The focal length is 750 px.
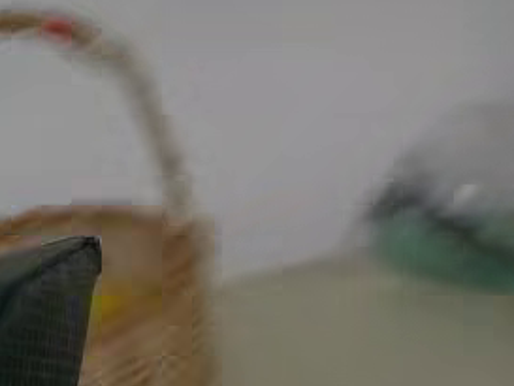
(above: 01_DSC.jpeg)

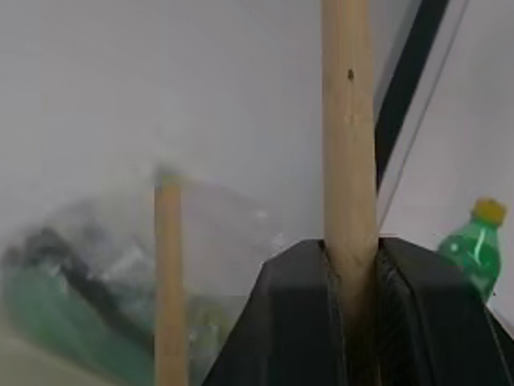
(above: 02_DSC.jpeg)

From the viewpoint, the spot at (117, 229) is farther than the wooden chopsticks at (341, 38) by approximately forty-two centimetres.
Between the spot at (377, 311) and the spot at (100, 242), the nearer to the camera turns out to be the spot at (377, 311).
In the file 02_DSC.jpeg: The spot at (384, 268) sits nine centimetres from the camera.
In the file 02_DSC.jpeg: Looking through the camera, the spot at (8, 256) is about forty-eight centimetres away.
